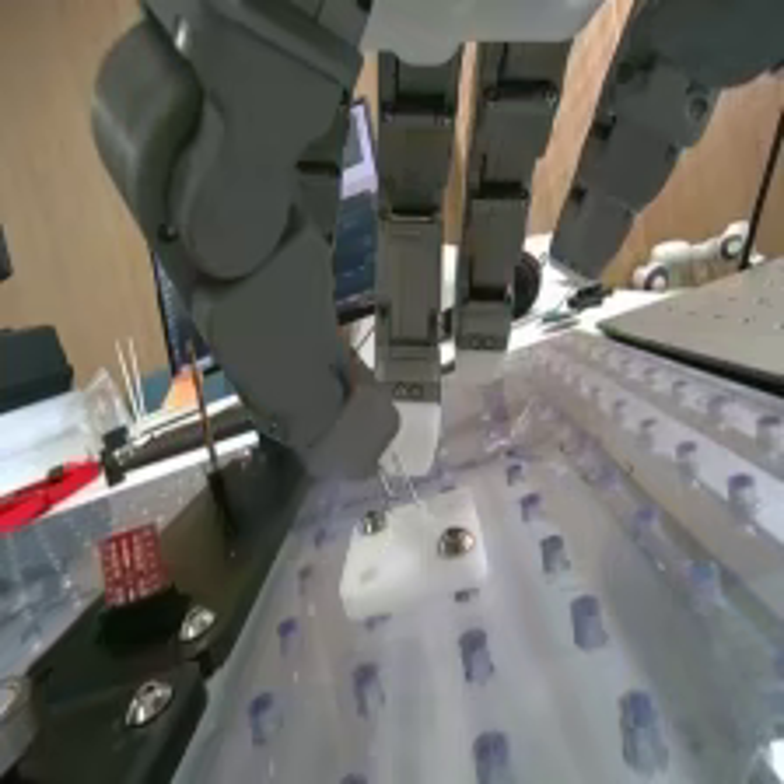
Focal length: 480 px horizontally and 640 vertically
With axes x right, y down, z forward, give the vector in centimeters that goes from the camera to the large monitor.
(-8.4, -23.9, 96.4)
